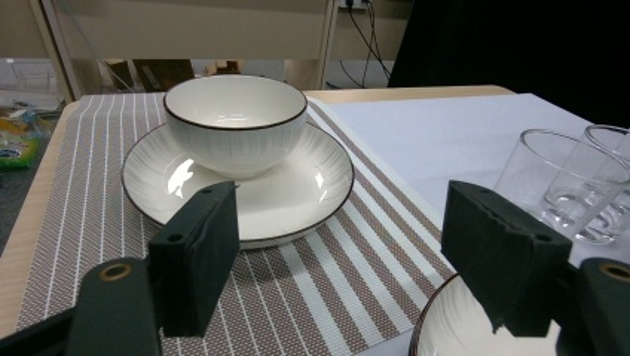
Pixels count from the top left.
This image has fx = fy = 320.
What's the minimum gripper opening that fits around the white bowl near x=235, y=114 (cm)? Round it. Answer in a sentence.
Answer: The width of the white bowl near x=235, y=114 is 10 cm.
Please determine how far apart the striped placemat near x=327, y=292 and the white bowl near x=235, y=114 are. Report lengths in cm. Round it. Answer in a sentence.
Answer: A straight line from the striped placemat near x=327, y=292 to the white bowl near x=235, y=114 would be 19 cm long.
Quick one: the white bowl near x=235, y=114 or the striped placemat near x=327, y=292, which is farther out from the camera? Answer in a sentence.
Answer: Of the striped placemat near x=327, y=292 and the white bowl near x=235, y=114, the more remote from the camera is the white bowl.
